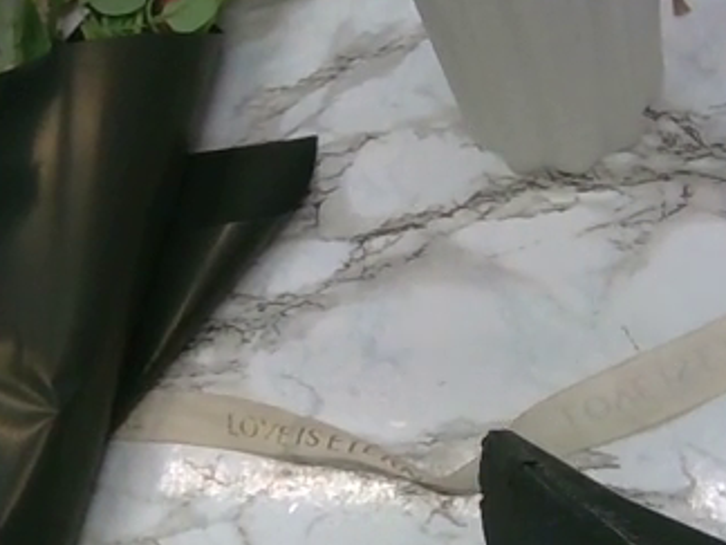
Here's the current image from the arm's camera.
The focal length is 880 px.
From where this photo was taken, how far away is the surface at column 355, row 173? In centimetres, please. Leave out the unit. 41.8
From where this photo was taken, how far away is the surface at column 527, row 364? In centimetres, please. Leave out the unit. 36.3
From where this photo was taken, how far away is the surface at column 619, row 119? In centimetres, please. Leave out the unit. 35.7
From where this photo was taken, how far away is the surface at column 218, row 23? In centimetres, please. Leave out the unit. 47.5
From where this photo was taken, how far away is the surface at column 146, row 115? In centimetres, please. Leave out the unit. 38.9
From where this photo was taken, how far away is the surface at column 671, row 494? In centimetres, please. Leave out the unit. 33.1
